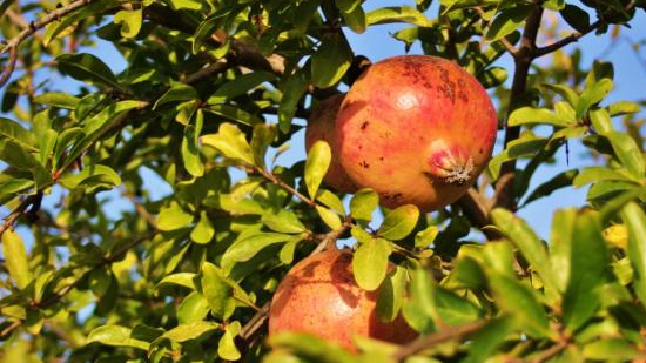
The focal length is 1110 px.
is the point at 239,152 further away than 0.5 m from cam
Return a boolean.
True
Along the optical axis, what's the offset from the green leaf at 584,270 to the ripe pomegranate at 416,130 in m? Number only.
0.151
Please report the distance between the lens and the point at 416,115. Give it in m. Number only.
0.604
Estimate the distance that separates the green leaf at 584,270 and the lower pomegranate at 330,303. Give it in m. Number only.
0.172
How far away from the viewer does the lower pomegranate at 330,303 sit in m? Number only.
0.582
